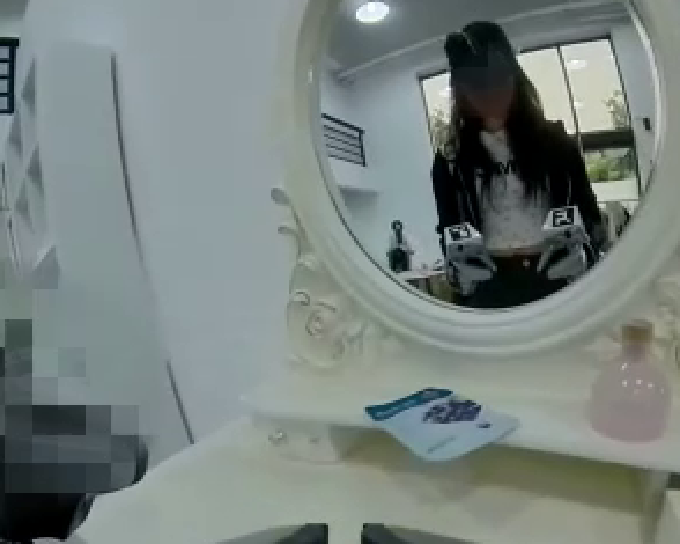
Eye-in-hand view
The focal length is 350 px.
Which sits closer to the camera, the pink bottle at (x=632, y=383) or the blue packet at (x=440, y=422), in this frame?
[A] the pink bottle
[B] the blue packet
A
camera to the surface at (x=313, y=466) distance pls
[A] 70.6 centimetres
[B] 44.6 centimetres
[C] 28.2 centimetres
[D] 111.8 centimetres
B
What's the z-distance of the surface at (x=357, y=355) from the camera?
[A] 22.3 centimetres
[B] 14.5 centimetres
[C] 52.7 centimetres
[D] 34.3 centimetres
C
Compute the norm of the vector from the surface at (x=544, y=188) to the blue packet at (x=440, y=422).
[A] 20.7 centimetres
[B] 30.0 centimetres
B
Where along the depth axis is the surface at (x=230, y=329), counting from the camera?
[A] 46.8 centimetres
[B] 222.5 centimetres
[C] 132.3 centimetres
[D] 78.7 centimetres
D
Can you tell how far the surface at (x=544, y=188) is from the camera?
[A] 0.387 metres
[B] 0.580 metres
A
